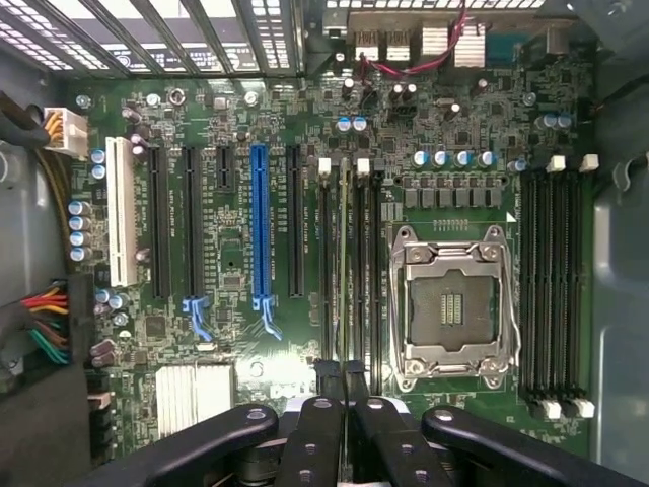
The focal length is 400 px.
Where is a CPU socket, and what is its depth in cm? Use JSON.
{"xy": [453, 329], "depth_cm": 24.8}
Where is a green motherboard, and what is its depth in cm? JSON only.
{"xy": [332, 230], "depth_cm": 24.5}
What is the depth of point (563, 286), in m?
0.248
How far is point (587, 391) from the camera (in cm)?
25.0
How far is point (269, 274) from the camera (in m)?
0.243
